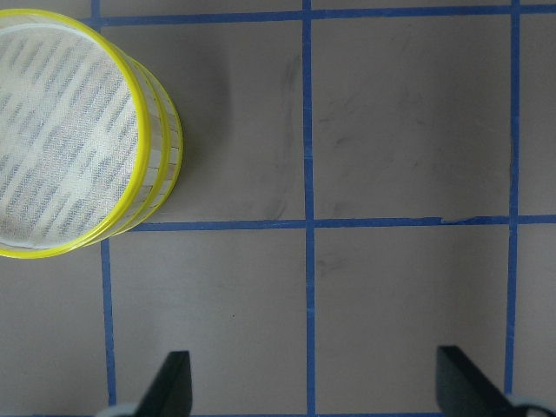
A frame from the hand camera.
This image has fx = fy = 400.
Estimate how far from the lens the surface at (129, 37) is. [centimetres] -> Its depth is about 45.7 cm.
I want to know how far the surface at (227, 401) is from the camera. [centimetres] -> Somewhere near 48.6 cm.
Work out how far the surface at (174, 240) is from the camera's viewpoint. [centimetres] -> Approximately 47.3 cm.
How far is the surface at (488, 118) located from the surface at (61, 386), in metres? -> I get 0.599 m.
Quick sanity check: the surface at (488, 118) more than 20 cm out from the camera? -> Yes.
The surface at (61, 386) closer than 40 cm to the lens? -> No.
